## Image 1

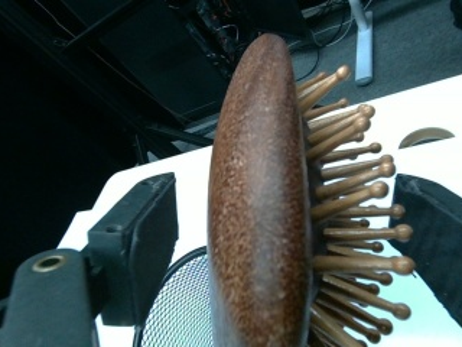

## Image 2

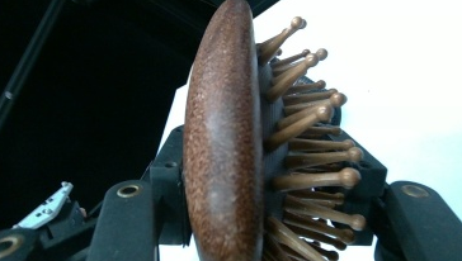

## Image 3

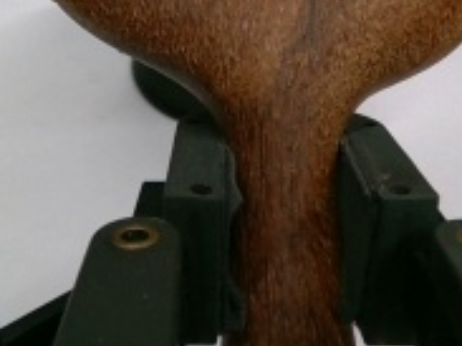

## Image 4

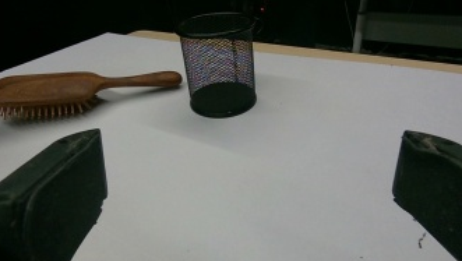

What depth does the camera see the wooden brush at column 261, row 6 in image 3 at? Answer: Roughly 0.3 ft from the viewpoint.
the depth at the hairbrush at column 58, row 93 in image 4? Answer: Roughly 1.2 ft from the viewpoint.
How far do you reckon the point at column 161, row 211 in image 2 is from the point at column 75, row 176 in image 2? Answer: The distance is about 4.4 ft.
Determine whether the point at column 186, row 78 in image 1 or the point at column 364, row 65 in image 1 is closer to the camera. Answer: That's the point at column 364, row 65 in image 1.
